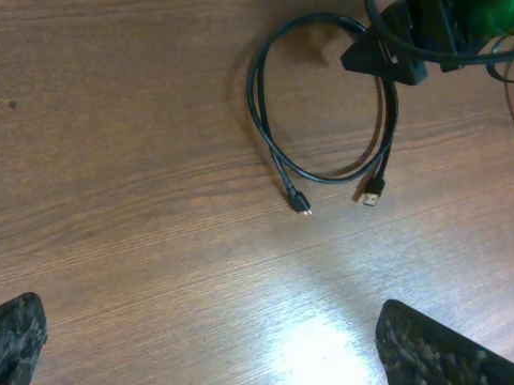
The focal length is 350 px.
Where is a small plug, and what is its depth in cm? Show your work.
Position in the image: (375, 185)
Edge pixels: (367, 206), (377, 179)
Apparent size = sqrt((377 - 367)^2 + (206 - 179)^2) = 29 px
Actual size: about 3.1 cm
Depth = focal length * actual size / apparent size = 350 * 3.1 / 29 = 37.4 cm
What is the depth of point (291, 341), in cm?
33.5
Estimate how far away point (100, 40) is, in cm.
28.5
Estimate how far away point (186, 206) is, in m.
0.30
